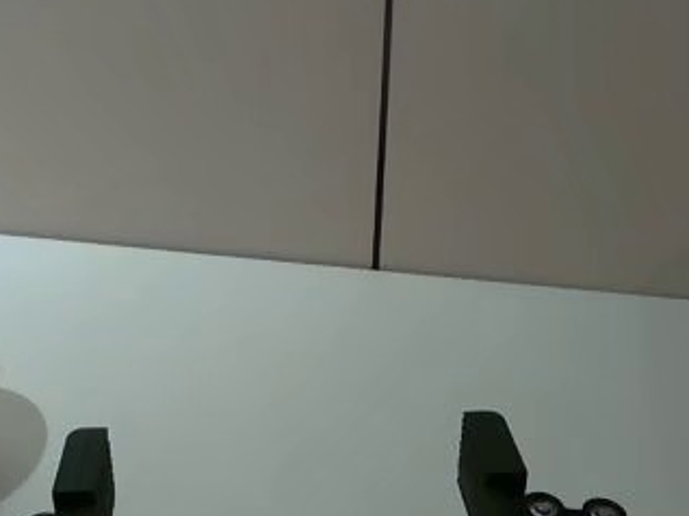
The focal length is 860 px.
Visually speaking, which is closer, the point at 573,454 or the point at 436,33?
the point at 573,454

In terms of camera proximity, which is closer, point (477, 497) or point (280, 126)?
point (477, 497)

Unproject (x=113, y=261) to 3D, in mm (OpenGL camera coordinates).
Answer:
(-152, -2, -553)

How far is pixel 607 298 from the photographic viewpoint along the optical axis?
1.779ft

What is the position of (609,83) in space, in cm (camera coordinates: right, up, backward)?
(14.5, 9.6, -47.6)

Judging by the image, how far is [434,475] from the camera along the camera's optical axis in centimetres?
41.4

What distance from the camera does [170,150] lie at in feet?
1.735

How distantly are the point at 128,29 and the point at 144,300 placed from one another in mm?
163

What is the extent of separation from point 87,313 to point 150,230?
8.2 centimetres

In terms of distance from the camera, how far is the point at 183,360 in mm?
470

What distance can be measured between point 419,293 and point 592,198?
0.117 m

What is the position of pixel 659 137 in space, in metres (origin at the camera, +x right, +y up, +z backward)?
(0.175, 0.068, -0.490)

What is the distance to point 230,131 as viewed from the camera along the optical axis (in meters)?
0.518

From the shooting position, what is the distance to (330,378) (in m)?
0.466

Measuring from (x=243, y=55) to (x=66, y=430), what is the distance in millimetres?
230

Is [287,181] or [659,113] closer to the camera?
[659,113]

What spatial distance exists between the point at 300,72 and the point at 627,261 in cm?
22.8

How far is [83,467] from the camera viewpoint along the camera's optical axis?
0.534 feet

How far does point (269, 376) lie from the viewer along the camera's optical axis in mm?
464

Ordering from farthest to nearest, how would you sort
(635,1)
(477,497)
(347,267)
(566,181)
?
(347,267) > (566,181) > (635,1) > (477,497)

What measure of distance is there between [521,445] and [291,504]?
0.119m

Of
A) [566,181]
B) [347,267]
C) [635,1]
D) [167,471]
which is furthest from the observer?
[347,267]

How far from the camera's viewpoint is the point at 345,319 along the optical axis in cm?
51.2
